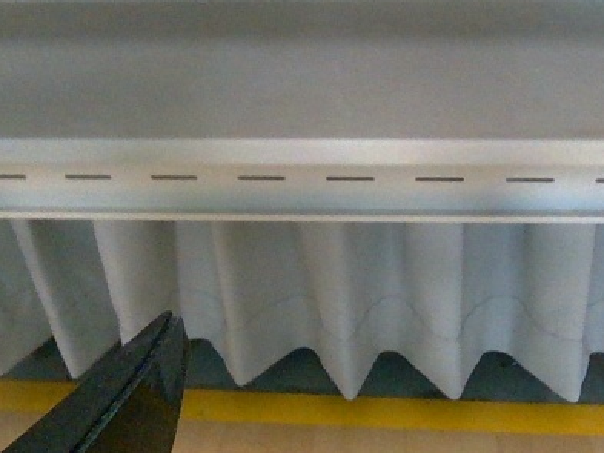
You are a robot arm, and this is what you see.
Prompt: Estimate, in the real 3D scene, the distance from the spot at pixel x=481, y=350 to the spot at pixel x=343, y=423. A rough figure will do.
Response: 20 centimetres

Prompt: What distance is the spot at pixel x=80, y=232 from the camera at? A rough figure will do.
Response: 78 centimetres

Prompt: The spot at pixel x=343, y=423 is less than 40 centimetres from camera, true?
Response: no

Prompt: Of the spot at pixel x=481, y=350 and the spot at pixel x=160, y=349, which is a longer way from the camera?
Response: the spot at pixel x=481, y=350

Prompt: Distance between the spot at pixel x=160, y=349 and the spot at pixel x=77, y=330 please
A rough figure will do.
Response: 80 centimetres

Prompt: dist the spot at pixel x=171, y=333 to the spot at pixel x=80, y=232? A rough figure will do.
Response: 73 centimetres

